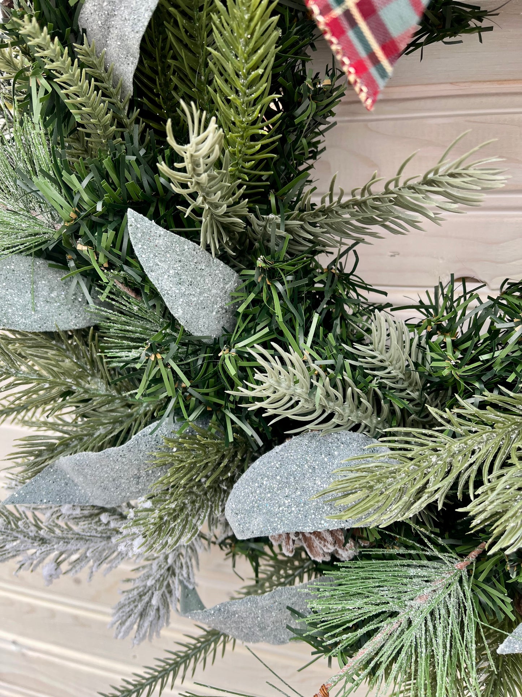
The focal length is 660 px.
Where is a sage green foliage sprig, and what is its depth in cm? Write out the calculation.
Location: (385, 205)
Edges: (257, 236), (502, 171)
Size in pixels = √((502 - 257)² + (236 - 171)²) = 253 px
True size ≈ 11.4 cm
Depth = focal length × true size / size in pixels = 660 × 11.4 / 253 = 29.7 cm
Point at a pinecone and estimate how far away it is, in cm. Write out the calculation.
Location: (317, 544)
Edges: (270, 539), (355, 548)
Size in pixels = √((355 - 270)² + (548 - 539)²) = 85 px
True size ≈ 4.7 cm
Depth = focal length × true size / size in pixels = 660 × 4.7 / 85 = 36.5 cm
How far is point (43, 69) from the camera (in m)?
0.31
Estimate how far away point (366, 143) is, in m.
0.47
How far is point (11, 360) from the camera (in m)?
0.40
